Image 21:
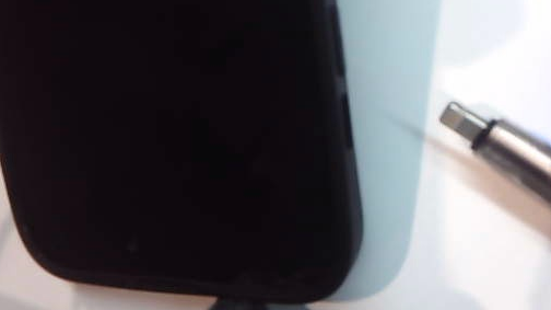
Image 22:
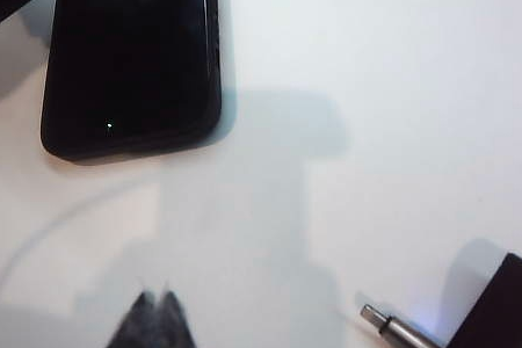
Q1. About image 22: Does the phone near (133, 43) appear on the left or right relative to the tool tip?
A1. That's left.

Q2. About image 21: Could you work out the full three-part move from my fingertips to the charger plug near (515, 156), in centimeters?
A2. The move is 4.6 centimeters right, 3.1 centimeters up and 0.3 centimeters forward.

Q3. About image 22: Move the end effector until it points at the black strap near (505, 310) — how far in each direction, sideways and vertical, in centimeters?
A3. Correction is 8.8 centimeters right and 4.0 centimeters down.

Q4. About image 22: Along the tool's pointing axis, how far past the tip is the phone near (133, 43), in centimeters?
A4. 14.4 centimeters ahead.

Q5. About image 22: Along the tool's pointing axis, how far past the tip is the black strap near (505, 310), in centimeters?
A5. 3.0 centimeters in the pointing direction.

